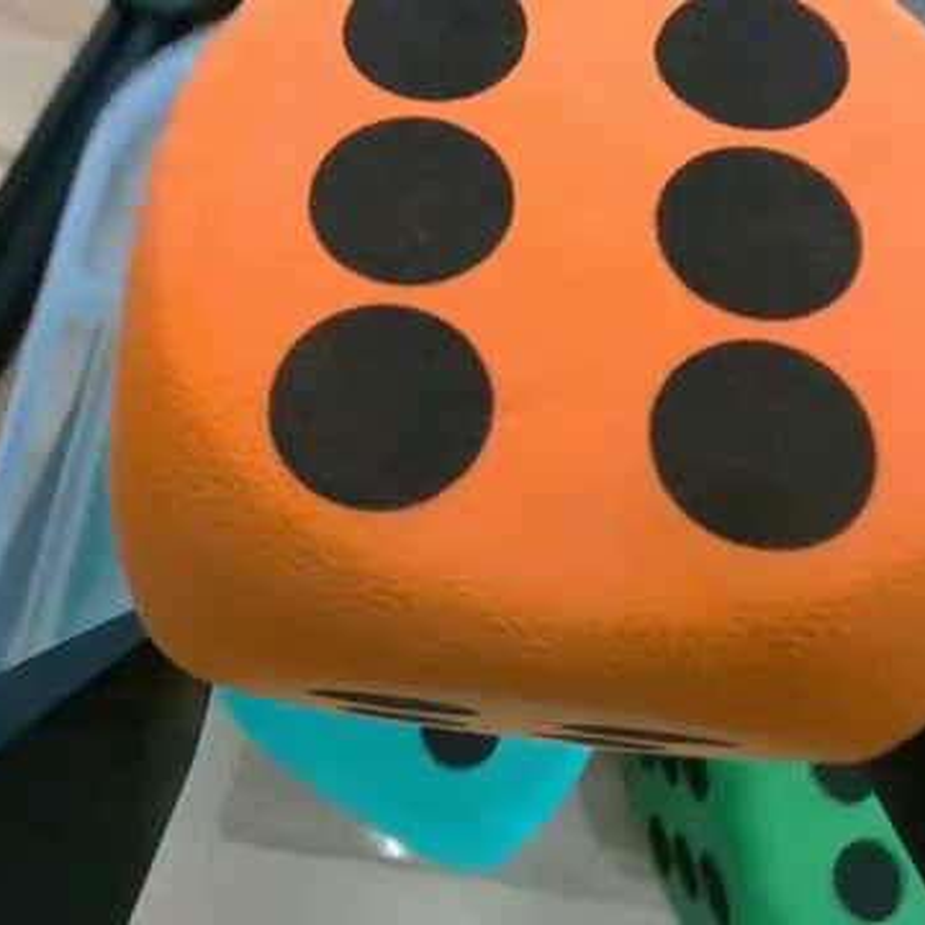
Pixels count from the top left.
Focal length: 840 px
Operator: Were both items moved onto the same ray from the camera without changing their distances, which would be the occluded one, the green die at pixel (779,851) or the orange die at pixel (579,389)?
Robot: the green die
Operator: If the photo is flipped horizontally, on which side of the green die at pixel (779,851) would the orange die at pixel (579,389) appear: right or left?
Robot: right
Operator: If a printer prints this photo starting from its bottom edge, which of the orange die at pixel (579,389) or the green die at pixel (779,851) gets printed first?
Robot: the green die
Operator: If a gradient fades the image to black at its top edge, which of the green die at pixel (779,851) or the orange die at pixel (579,389) would be dimmed more?
Robot: the orange die
Operator: From the camera's perspective, if the gripper moves sideways to knock the green die at pixel (779,851) aside, is the gripper side farthest from the green die at pixel (779,851) its left or right?
Robot: left
